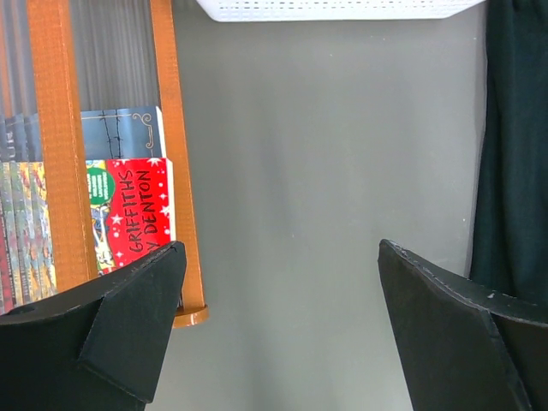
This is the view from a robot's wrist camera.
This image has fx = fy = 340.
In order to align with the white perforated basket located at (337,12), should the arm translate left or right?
Right, I think.

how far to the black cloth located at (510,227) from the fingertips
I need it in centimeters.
About 33.5 cm.

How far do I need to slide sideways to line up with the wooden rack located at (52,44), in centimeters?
Something like 12.8 cm to the left.

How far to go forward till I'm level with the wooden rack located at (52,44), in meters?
It's 0.105 m.

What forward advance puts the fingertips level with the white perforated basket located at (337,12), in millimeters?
Around 283 mm forward.

